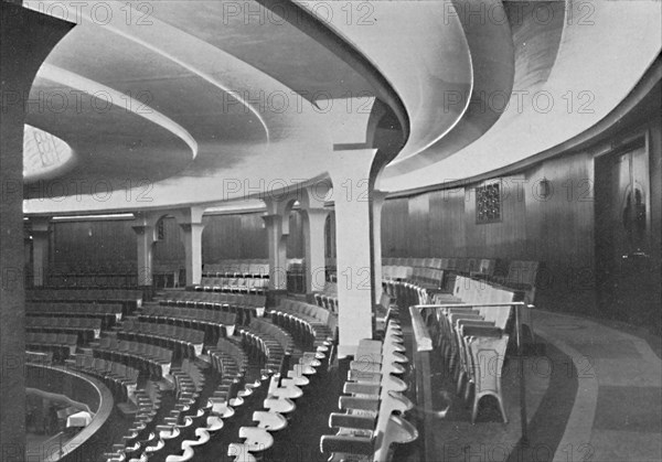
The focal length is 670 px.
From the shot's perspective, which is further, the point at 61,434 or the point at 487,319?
the point at 61,434

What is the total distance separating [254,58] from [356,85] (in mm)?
1607

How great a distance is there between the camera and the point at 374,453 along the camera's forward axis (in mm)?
4223

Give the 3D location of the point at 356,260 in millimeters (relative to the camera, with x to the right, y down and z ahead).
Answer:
(391, 449, 10125)

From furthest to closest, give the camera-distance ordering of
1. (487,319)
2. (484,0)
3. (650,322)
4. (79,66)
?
(650,322) > (79,66) > (484,0) > (487,319)

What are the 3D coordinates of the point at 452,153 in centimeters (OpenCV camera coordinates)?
(292, -185, 1609)

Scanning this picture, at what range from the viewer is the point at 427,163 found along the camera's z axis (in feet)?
58.8

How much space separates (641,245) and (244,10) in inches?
297

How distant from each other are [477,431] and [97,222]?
3026 centimetres

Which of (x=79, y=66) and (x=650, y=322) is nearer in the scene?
(x=79, y=66)

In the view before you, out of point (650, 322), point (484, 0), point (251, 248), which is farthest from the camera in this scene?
point (251, 248)

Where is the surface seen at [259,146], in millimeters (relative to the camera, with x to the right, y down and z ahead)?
(-1405, -1678, 13258)

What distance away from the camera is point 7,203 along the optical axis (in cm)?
273

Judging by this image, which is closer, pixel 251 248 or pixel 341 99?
pixel 341 99

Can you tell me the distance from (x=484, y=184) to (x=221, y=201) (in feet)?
27.2

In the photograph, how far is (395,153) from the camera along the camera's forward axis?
12.0 meters

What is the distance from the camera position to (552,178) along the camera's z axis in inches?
555

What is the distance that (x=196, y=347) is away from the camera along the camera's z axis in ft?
55.1

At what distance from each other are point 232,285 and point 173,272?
4.25 meters

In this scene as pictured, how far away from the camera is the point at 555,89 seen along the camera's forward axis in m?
10.6

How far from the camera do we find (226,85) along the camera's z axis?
27.7ft

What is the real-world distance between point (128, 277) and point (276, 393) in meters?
20.4

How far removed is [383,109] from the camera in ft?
30.0
